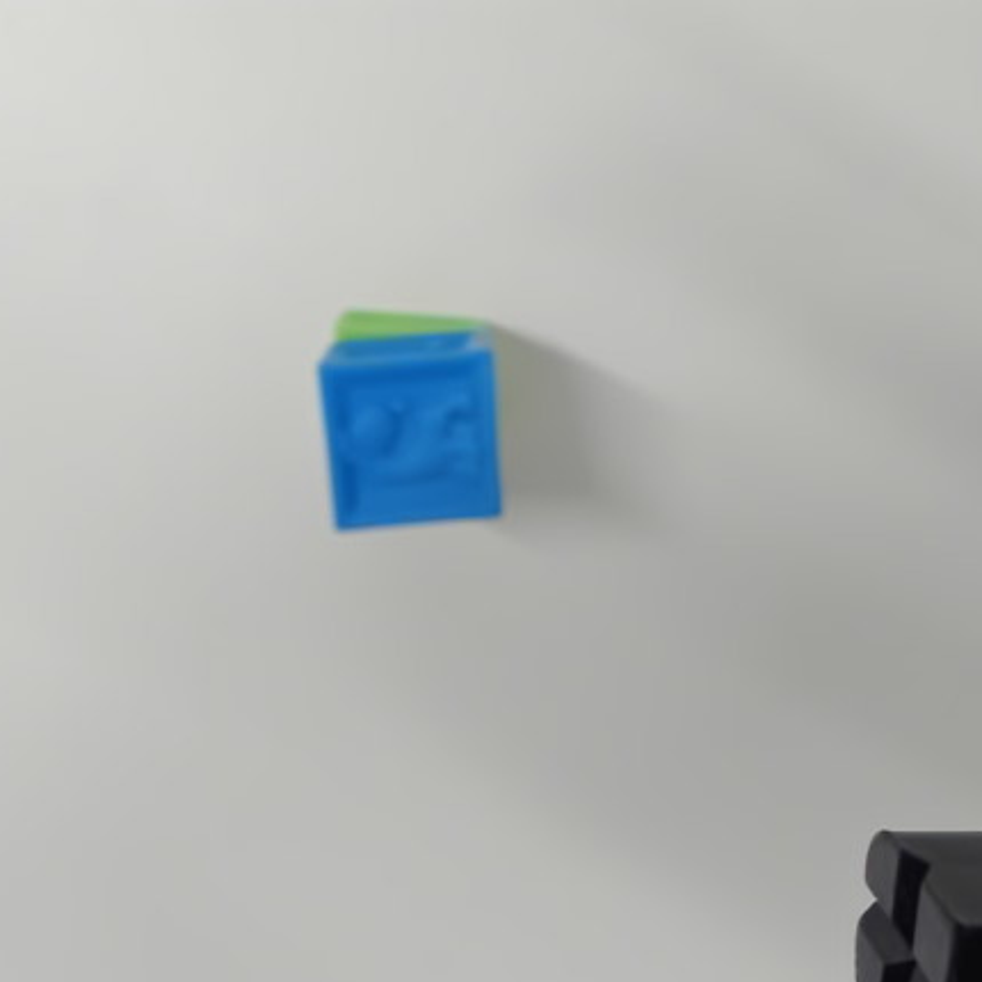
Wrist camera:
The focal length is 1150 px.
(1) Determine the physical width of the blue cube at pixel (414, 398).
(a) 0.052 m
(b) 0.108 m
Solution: a
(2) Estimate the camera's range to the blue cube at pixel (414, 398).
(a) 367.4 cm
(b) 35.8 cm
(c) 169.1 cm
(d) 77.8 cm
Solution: b
